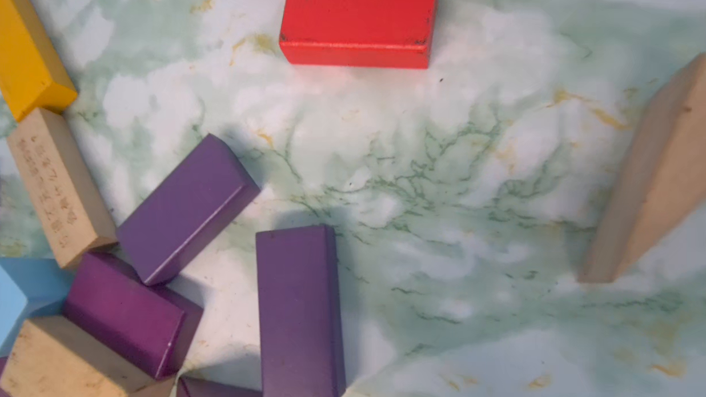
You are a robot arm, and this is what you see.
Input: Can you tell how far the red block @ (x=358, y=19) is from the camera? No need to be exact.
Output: From the lens, the red block @ (x=358, y=19) is about 6 inches away.
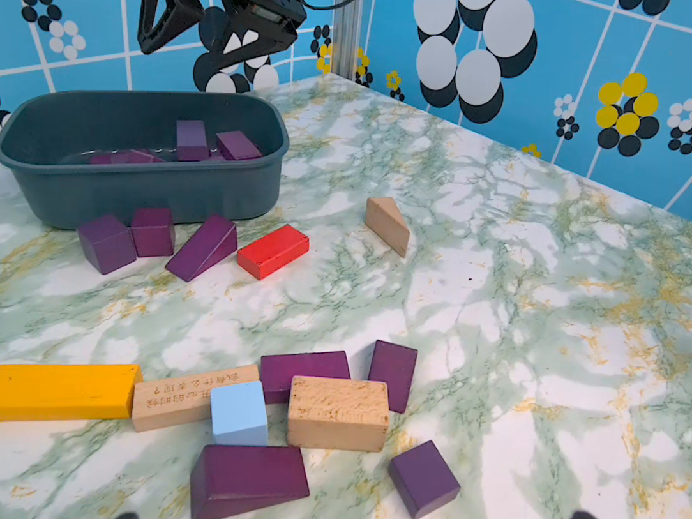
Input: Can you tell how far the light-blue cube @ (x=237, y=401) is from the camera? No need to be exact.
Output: From the lens, the light-blue cube @ (x=237, y=401) is about 10 inches away.
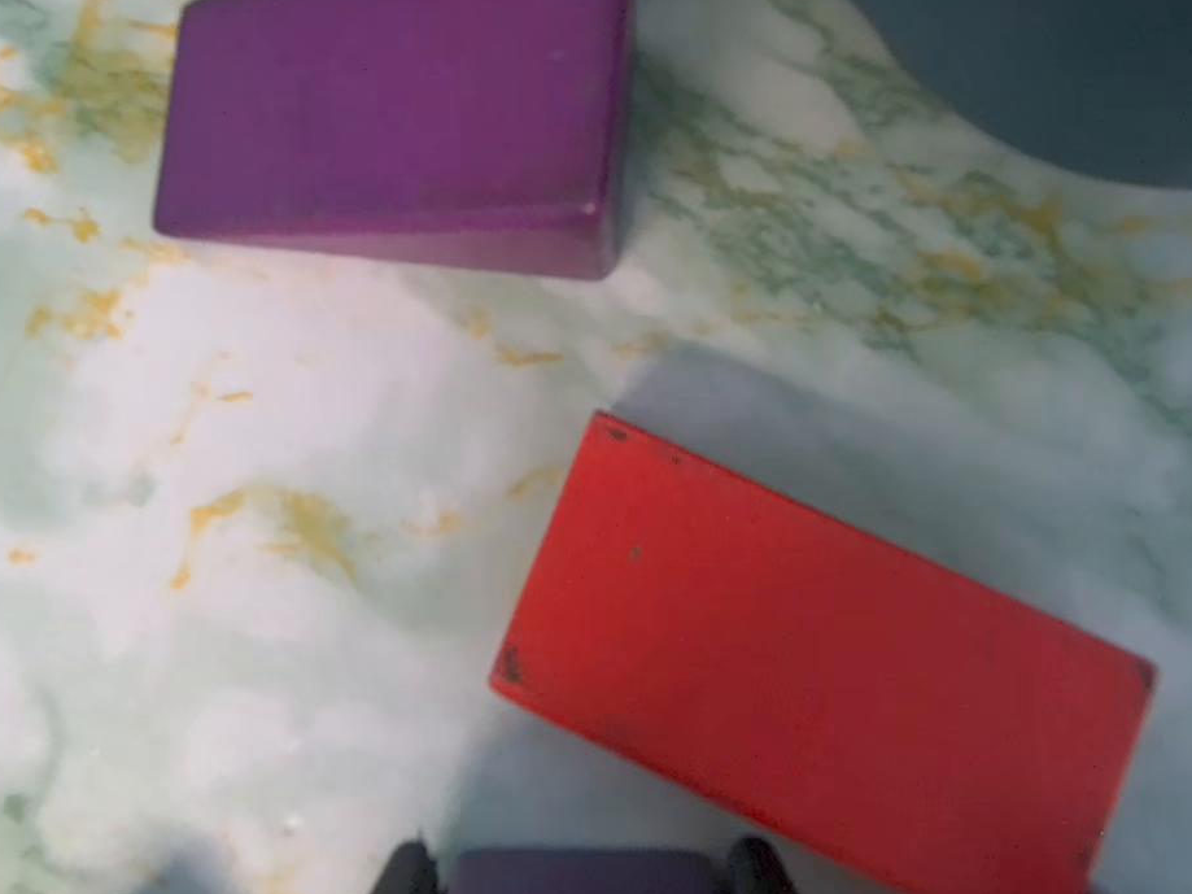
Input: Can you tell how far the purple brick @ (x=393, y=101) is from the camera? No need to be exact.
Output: From the lens, the purple brick @ (x=393, y=101) is about 4 inches away.
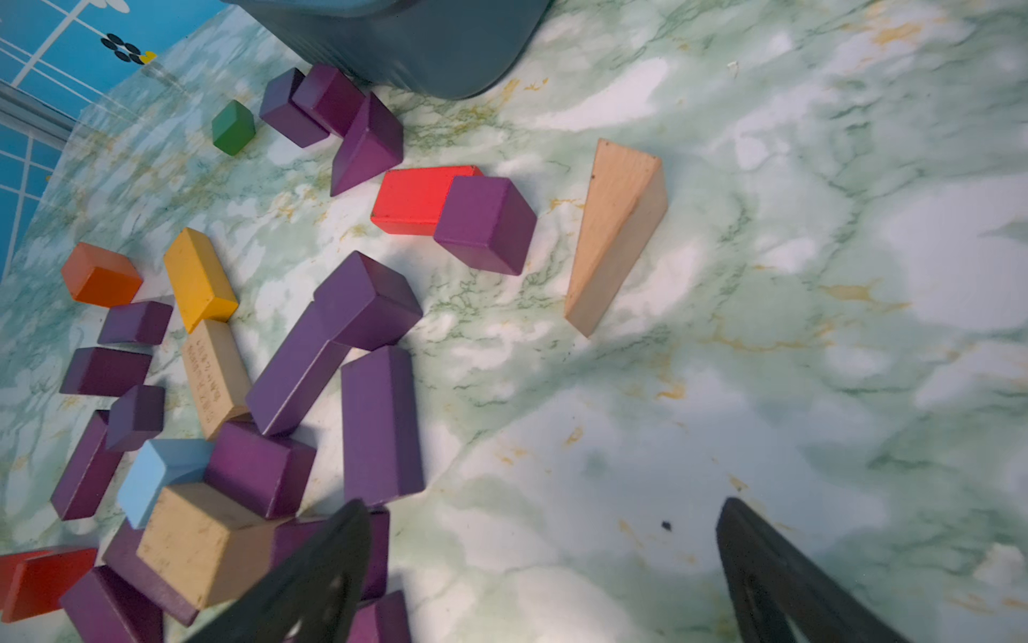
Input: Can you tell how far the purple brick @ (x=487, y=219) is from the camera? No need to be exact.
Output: From the lens, the purple brick @ (x=487, y=219) is about 6 inches away.
